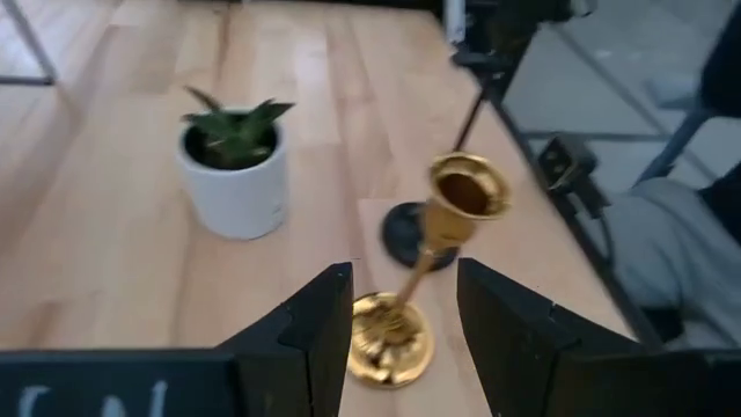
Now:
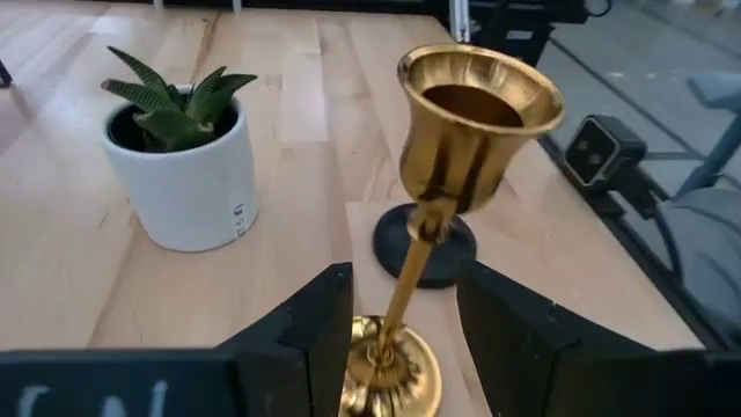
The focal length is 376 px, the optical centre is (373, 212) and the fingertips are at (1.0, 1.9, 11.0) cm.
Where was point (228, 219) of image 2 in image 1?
[267, 216]
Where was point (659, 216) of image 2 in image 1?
[604, 217]
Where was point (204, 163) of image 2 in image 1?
[257, 178]
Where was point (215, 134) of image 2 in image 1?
[266, 156]
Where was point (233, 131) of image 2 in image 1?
[277, 153]
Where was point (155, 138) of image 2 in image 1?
[217, 153]
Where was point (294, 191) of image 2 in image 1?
[315, 189]
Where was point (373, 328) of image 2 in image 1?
[384, 302]
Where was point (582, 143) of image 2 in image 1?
[550, 153]
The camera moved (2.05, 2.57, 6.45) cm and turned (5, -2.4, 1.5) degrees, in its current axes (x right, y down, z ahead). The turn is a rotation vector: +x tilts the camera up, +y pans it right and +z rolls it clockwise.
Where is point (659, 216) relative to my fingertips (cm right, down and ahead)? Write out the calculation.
Match in image 1: (604, 217)
Lens distortion: small
Corrected for the turn = (604, 217) rotated by (-5, 2.4, -1.5) degrees = (628, 244)
Shift in x = 628 - 659 = -31 px
Pixels from centre = 628 - 373 = 255 px
Depth = (focal length * move right - pixels from centre * move ahead) / shift = (376 * 2.05 - 255 * 6.45) / (-31) = (770.8 - 1644.75) / (-31) = -873.95 / (-31) = 28.2 cm
Right of the camera ~ 21.8 cm
Down from the camera ~ 0.3 cm
Offset = (right, down, depth) - fingertips = (21.8, 0.3, 28.2) - (1.0, 1.9, 11.0) = (20.8, -1.6, 17.2) cm
Would the fingertips close on that exact spot? no
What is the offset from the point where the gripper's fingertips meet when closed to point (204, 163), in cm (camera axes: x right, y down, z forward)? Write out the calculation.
Match in image 1: (257, 178)
Lens distortion: small
Corrected for the turn = (257, 178) rotated by (-5, 2.4, -1.5) degrees = (274, 214)
Shift in x = 274 - 204 = 70 px
Pixels from centre = 274 - 373 = -99 px
Depth = (focal length * move right - pixels from centre * move ahead) / shift = (376 * 2.05 - (-99) * 6.45) / 70 = (770.8 - (-638.55)) / 70 = 1409.35 / 70 = 20.1 cm
Right of the camera = (x - centre x) * depth / focal length = (204 - 373) * 20.1 / 376 = -9.0 cm
Down from the camera = (y - centre y) * depth / focal length = (163 - 212) * 20.1 / 376 = -2.6 cm
Offset = (right, down, depth) - fingertips = (-9.0, -2.6, 20.1) - (1.0, 1.9, 11.0) = (-10.0, -4.5, 9.1) cm
Would the fingertips close on that exact spot? no
